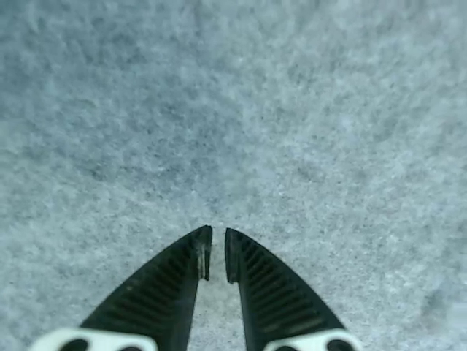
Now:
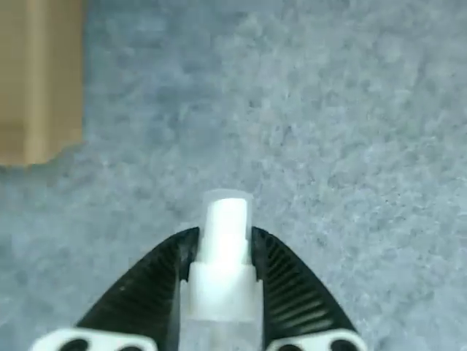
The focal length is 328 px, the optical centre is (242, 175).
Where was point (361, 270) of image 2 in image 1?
[377, 203]
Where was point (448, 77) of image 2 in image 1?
out of view
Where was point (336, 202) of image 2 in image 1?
[310, 108]
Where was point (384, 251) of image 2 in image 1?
[406, 169]
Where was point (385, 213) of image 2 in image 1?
[394, 106]
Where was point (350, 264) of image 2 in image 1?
[357, 198]
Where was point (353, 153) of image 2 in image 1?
[317, 18]
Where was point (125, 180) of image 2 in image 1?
[7, 141]
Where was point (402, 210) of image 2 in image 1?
[421, 96]
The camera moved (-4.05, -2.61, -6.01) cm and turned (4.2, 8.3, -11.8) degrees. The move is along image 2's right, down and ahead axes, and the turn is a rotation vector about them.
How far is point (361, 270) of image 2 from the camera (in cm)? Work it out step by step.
Match in image 1: (377, 203)
Lens distortion: small
With the camera's turn undone = (377, 203) rotated by (-4.2, -8.3, 11.8) degrees = (315, 247)
Parallax in x = 315 - 361 = -46 px
Pixels from centre = 315 - 242 = 73 px
Depth = (focal length * move right - pixels from centre * move ahead) / parallax = (328 * (-4.05) - 73 * (-6.01)) / (-46) = (-1328.4 - (-438.73)) / (-46) = -889.67 / (-46) = 19.3 cm
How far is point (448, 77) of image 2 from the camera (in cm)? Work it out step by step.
Match in image 1: out of view, so can't triangulate
Estimated depth: about 16.0 cm
